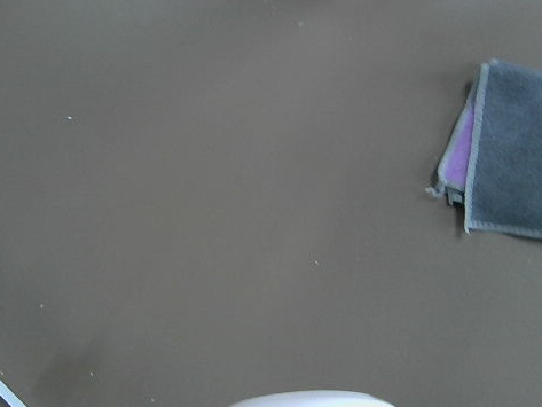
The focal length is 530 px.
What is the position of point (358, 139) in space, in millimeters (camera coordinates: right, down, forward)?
(73, -54, 443)

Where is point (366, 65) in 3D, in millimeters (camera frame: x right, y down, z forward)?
(83, -120, 458)

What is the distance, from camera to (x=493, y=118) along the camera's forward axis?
0.412m

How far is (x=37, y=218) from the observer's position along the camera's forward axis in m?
0.493

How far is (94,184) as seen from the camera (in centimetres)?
48.9

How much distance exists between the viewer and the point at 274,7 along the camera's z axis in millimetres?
495

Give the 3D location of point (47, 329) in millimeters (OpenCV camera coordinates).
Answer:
(-194, 109, 461)

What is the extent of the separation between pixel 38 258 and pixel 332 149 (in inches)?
11.14

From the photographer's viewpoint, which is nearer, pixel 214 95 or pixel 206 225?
pixel 206 225

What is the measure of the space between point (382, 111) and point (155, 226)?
0.717 feet

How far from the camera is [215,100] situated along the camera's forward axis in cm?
48.3

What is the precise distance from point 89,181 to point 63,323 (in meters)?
0.129

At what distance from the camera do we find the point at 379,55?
1.503 ft

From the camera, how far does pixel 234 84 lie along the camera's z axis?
1.586 ft

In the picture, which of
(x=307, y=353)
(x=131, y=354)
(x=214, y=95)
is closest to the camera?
(x=307, y=353)

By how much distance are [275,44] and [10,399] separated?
386mm

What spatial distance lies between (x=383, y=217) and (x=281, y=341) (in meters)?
0.125

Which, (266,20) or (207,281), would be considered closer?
(207,281)

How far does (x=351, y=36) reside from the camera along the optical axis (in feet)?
1.538

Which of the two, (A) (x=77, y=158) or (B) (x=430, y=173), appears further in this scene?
(A) (x=77, y=158)

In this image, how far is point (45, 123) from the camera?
52.0 cm

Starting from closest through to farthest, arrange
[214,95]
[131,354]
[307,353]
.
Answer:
[307,353] < [131,354] < [214,95]

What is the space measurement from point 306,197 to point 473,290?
5.72 inches
